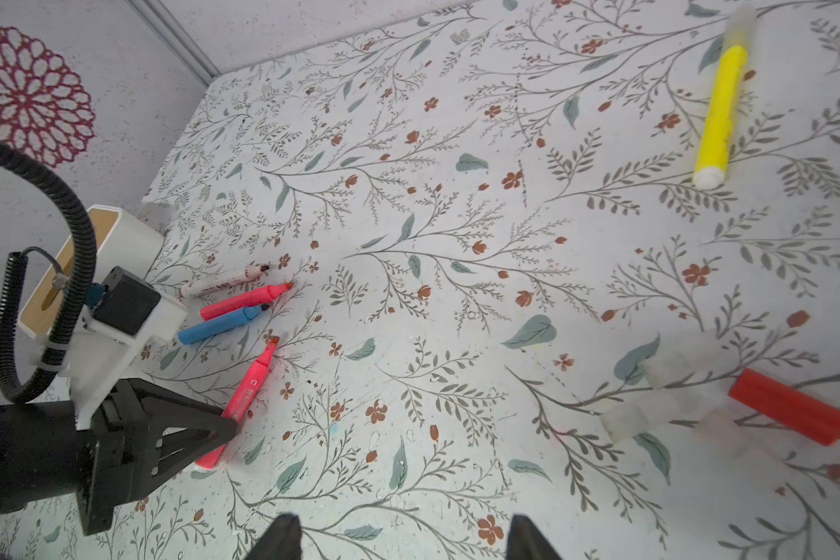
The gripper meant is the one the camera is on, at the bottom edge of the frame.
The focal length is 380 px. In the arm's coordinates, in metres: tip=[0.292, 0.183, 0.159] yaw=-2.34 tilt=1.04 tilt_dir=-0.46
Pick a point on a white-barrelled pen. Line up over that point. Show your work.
White-barrelled pen: at (223, 280)
Spot straight below the gripper: (520, 536)
Error right in the image ≈ -0.276 m
Error up in the image ≈ 0.229 m
Image right, in the arm's axes = (cos(yaw), sin(yaw)) = (cos(-2.34), sin(-2.34)) = (-0.696, -0.718)
Image up, in the arm's axes = (-sin(yaw), cos(yaw)) = (0.718, -0.696)
Move = error right × image right + error up × image up = -0.276 × (-0.696, -0.718) + 0.229 × (0.718, -0.696) = (0.357, 0.039) m
Target = tip + move = (0.292, 0.183) + (0.357, 0.039) = (0.649, 0.222) m
Distance to move = √(0.357² + 0.039²) = 0.359 m
Already lined up (within 0.02 m)? 0.359 ≥ 0.02, so no
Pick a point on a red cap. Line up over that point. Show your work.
Red cap: at (788, 406)
Spot straight below the gripper: (520, 536)
Error right in the image ≈ 0.129 m
Error up in the image ≈ 0.048 m
Image right, in the arm's axes = (cos(yaw), sin(yaw)) = (cos(-2.34), sin(-2.34)) = (-0.696, -0.718)
Image up, in the arm's axes = (-sin(yaw), cos(yaw)) = (0.718, -0.696)
Move = error right × image right + error up × image up = 0.129 × (-0.696, -0.718) + 0.048 × (0.718, -0.696) = (-0.055, -0.126) m
Target = tip + move = (0.292, 0.183) + (-0.055, -0.126) = (0.237, 0.057) m
Distance to move = √((-0.055)² + (-0.126)²) = 0.137 m
Already lined up (within 0.02 m)? 0.137 ≥ 0.02, so no
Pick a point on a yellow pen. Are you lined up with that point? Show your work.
Yellow pen: at (721, 114)
Spot straight below the gripper: (520, 536)
Error right in the image ≈ 0.158 m
Error up in the image ≈ 0.216 m
Image right, in the arm's axes = (cos(yaw), sin(yaw)) = (cos(-2.34), sin(-2.34)) = (-0.696, -0.718)
Image up, in the arm's axes = (-sin(yaw), cos(yaw)) = (0.718, -0.696)
Move = error right × image right + error up × image up = 0.158 × (-0.696, -0.718) + 0.216 × (0.718, -0.696) = (0.045, -0.264) m
Target = tip + move = (0.292, 0.183) + (0.045, -0.264) = (0.337, -0.081) m
Distance to move = √(0.045² + (-0.264)²) = 0.268 m
Lined up (within 0.02 m)? 0.268 ≥ 0.02, so no
